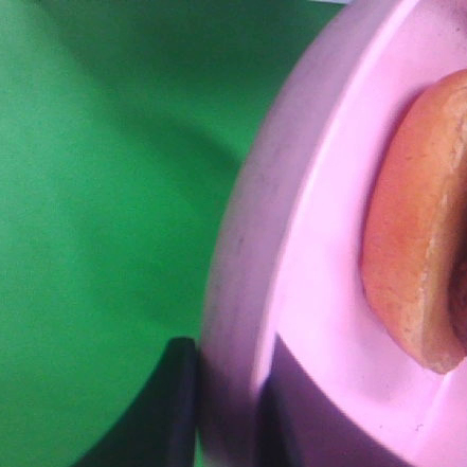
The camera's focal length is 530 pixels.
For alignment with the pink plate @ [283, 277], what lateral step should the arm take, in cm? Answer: Right 1.1 centimeters
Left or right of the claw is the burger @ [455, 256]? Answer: Right
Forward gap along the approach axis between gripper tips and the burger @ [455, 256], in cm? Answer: ~3.4 centimeters
